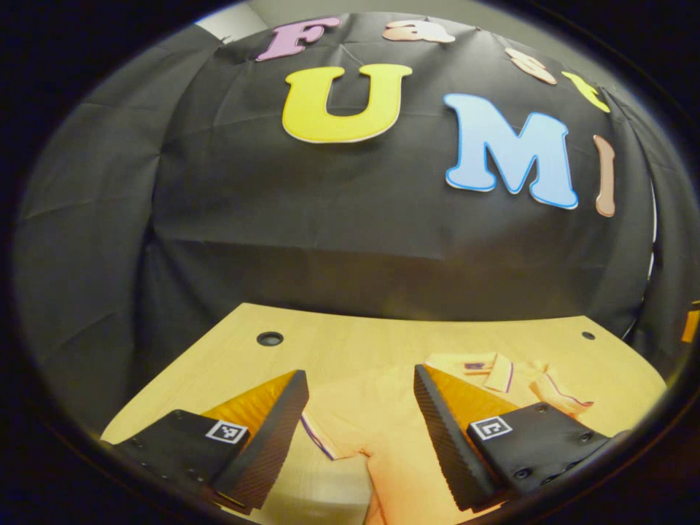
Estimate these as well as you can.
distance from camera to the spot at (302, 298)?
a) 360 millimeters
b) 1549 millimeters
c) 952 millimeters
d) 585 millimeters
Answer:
d) 585 millimeters
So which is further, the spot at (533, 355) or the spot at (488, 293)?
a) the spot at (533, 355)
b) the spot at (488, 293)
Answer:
b) the spot at (488, 293)
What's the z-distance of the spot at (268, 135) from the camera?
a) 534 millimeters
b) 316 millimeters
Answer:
a) 534 millimeters
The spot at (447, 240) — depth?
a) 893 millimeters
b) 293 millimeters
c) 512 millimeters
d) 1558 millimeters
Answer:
c) 512 millimeters
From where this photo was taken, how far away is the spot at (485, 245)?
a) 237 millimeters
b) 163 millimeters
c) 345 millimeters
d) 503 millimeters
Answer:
d) 503 millimeters
